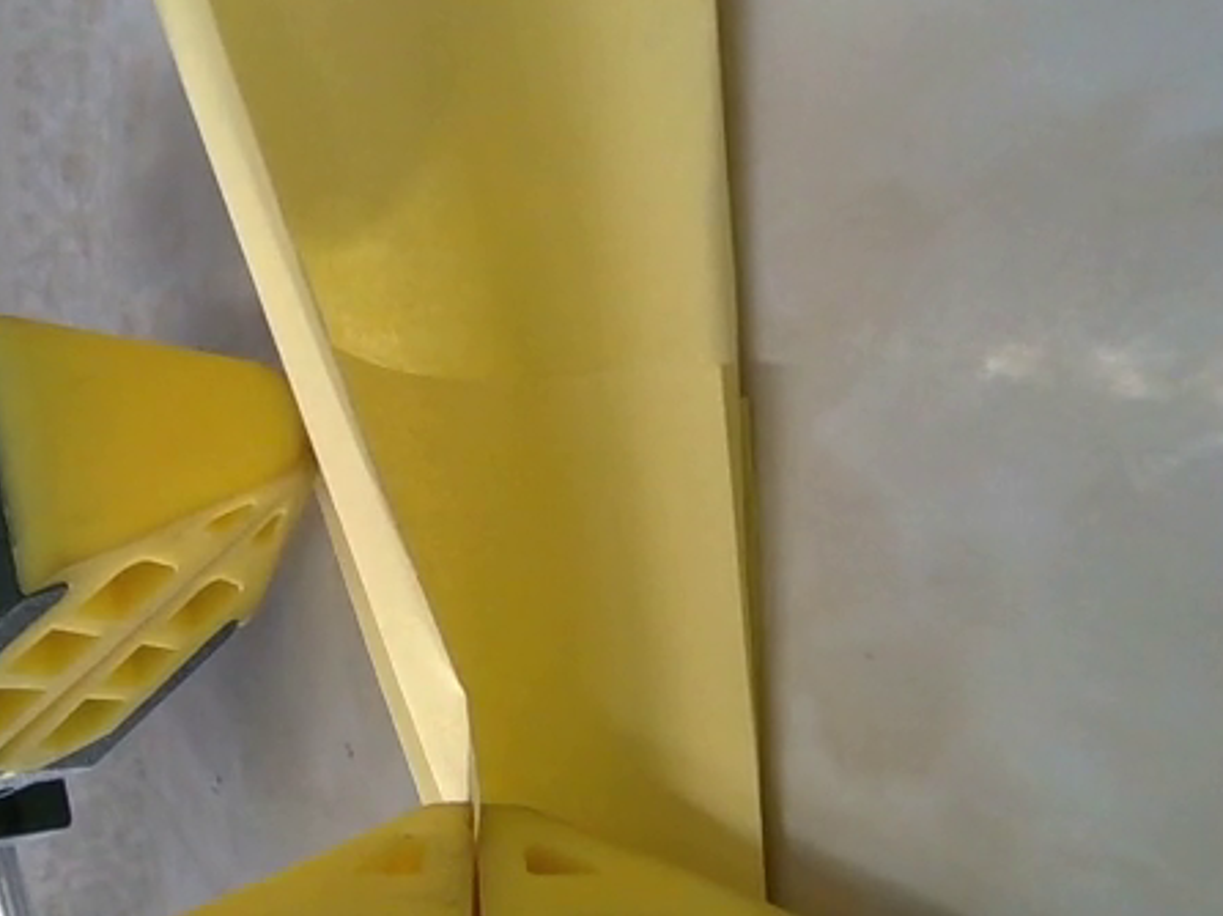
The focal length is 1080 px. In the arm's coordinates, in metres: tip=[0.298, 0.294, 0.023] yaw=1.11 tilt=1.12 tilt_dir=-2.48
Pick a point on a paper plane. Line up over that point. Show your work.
Paper plane: at (519, 198)
Where the gripper would land: (598, 834)
Gap right in the image: about -0.006 m
Gap up in the image: about 0.059 m
Image right, in the arm's axes = (cos(yaw), sin(yaw)) = (cos(1.11), sin(1.11)) = (0.445, 0.896)
Image up, in the arm's axes = (-sin(yaw), cos(yaw)) = (-0.896, 0.445)
Move = gap right * image right + gap up * image up = -0.006 * (0.445, 0.896) + 0.059 * (-0.896, 0.445) = (-0.056, 0.021) m
Goal = tip + move = (0.298, 0.294) + (-0.056, 0.021) = (0.242, 0.315) m
Distance to move = sqrt((-0.056)^2 + 0.021^2) = 0.060 m
Lined up before moving (within 0.02 m)? 0.060 >= 0.02, so no
